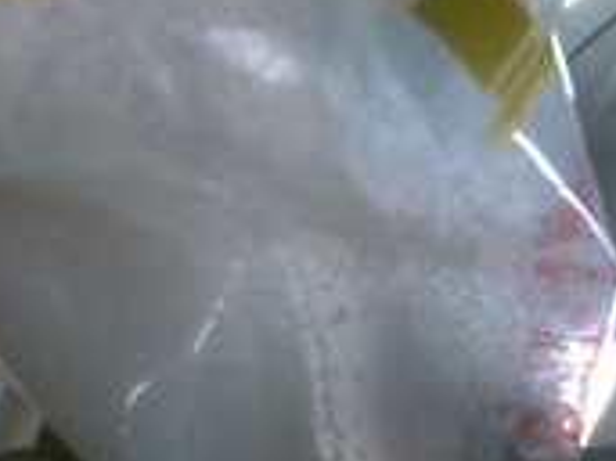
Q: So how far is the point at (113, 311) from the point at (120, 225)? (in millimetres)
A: Roughly 8 mm.
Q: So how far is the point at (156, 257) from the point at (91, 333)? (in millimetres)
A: Roughly 9 mm.
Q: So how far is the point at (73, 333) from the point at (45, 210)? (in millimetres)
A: Roughly 11 mm.
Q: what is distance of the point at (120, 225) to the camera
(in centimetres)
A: Roughly 6.8 cm.
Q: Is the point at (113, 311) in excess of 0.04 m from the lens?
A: Yep.
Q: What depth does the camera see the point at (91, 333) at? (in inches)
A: Roughly 2.7 in.
